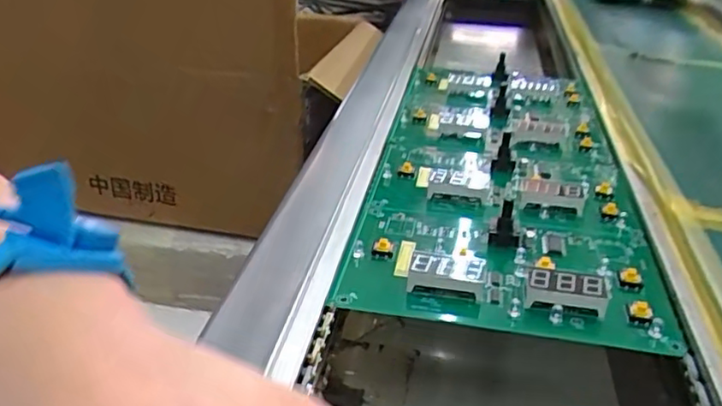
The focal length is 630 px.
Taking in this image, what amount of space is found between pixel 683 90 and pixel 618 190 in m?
0.299

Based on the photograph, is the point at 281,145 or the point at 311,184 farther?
the point at 281,145

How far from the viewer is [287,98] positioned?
675mm

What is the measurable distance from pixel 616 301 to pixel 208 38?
51.1cm

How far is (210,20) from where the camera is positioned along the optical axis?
65.6 centimetres

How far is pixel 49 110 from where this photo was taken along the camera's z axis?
0.777 meters

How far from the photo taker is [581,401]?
393 mm

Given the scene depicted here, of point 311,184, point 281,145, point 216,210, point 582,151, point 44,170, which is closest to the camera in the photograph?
point 44,170

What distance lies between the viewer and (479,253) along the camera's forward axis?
370mm

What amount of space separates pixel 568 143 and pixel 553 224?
0.460 ft

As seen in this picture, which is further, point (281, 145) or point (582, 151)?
point (281, 145)

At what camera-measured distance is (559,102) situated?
587mm

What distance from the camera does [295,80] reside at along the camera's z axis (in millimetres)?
665

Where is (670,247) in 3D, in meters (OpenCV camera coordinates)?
(0.174, 0.025, 0.357)

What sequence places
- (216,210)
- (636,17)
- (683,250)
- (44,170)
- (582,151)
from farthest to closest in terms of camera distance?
(636,17) > (216,210) > (582,151) > (683,250) > (44,170)

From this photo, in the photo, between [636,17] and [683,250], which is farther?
[636,17]

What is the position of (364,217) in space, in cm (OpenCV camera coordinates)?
(0.2, 0.9, 38.7)

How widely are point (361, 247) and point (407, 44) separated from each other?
38.4 centimetres

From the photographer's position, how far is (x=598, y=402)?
39.0 centimetres

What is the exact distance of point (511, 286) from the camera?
0.329 m

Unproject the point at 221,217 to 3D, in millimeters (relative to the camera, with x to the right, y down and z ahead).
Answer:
(-178, 19, 810)

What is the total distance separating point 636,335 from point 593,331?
0.020 meters

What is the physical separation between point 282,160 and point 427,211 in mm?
369
